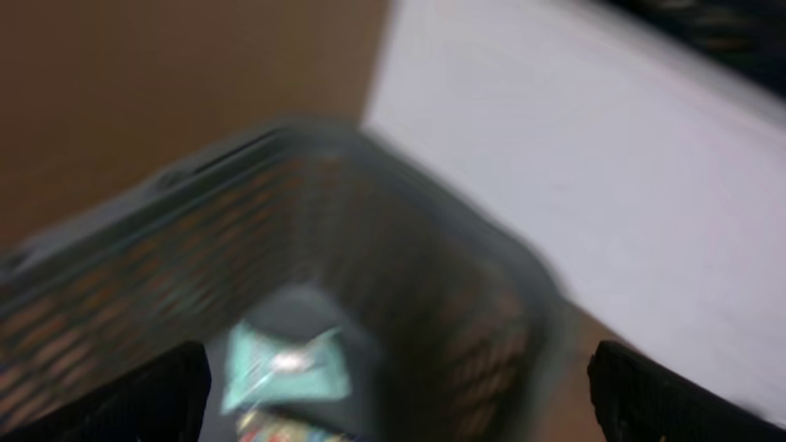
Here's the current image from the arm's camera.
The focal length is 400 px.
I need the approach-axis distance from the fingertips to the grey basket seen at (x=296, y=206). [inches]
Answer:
12.3 in.
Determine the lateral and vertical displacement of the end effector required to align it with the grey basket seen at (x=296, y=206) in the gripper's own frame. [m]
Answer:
Left by 0.104 m and down by 0.098 m.
